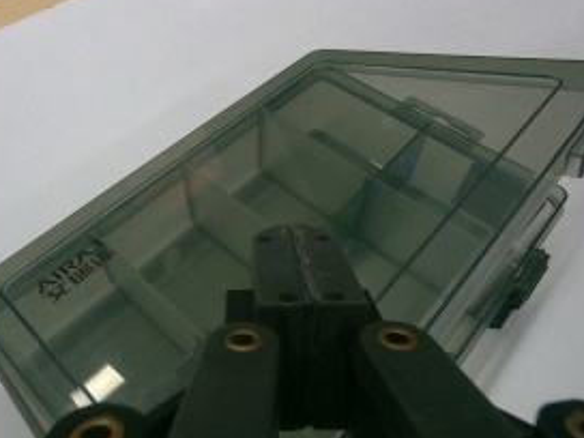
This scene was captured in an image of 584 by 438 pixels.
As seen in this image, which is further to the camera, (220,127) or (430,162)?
(430,162)

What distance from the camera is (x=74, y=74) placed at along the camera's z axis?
11.73 inches

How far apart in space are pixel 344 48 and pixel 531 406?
0.814 ft

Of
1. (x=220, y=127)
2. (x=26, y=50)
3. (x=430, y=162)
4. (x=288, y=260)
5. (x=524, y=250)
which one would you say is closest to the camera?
(x=288, y=260)

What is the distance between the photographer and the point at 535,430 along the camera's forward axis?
0.060 m

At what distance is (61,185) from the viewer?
239mm

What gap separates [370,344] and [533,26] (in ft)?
1.213

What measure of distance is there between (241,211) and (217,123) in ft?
0.163

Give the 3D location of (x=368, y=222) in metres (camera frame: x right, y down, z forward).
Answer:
(0.034, 0.002, 0.216)

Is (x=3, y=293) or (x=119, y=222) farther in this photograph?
(x=119, y=222)

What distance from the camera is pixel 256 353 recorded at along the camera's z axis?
69 millimetres

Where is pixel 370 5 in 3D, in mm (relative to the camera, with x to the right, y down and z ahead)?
(60, -165, 370)

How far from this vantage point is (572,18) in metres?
0.371

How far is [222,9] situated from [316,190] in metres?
0.203

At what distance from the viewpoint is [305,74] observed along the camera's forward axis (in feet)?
0.792

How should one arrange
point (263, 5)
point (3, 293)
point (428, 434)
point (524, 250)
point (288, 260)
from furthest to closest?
point (263, 5), point (524, 250), point (3, 293), point (288, 260), point (428, 434)

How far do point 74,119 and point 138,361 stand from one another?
0.532 feet

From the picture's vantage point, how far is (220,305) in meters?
0.202

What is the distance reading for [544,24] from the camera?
36.4cm

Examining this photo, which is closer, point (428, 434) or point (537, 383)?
point (428, 434)

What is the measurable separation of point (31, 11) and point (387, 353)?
435 millimetres

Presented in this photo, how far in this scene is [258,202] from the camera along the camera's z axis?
23.9cm

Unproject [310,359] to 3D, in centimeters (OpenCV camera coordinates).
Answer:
(0.3, 2.4, 8.1)
